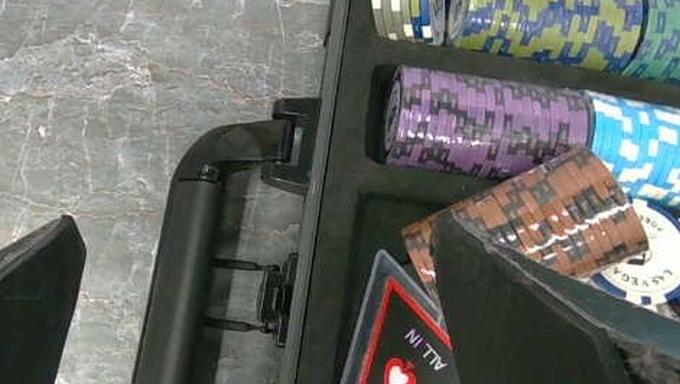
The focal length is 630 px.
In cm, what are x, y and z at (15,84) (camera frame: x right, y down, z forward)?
(-15.4, -5.1, 27.7)

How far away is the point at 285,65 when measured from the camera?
0.297 metres

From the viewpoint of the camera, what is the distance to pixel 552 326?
95 mm

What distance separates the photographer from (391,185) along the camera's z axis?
239 millimetres

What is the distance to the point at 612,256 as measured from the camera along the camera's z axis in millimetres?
209

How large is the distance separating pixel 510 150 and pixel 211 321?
0.135m

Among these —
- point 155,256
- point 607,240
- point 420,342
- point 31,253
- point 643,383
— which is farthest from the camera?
point 155,256

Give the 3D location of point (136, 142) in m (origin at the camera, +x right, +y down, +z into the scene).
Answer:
(-0.094, -0.023, 0.280)

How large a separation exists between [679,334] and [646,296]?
16.1 centimetres

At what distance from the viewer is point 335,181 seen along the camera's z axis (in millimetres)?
236

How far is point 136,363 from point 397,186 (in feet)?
0.416

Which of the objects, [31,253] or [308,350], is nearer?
[31,253]

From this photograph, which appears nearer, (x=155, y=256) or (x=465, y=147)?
(x=465, y=147)

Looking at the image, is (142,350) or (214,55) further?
(214,55)

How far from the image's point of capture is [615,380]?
0.079 metres

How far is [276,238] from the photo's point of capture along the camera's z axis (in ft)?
0.916

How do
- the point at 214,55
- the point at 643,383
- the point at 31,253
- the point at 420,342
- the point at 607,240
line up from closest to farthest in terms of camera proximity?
the point at 643,383 < the point at 31,253 < the point at 607,240 < the point at 420,342 < the point at 214,55

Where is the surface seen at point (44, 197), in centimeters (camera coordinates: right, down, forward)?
(-13.4, 0.3, 26.9)

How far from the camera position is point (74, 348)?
259mm

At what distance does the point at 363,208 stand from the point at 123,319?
0.383 ft

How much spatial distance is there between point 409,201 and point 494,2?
0.272ft

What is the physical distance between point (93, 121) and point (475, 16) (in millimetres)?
174

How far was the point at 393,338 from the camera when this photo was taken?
0.229 m
